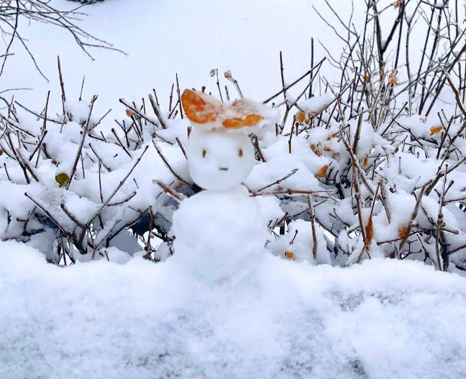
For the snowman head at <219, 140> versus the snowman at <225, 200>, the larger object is the snowman.
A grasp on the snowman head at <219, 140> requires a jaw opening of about 5.5 centimeters.
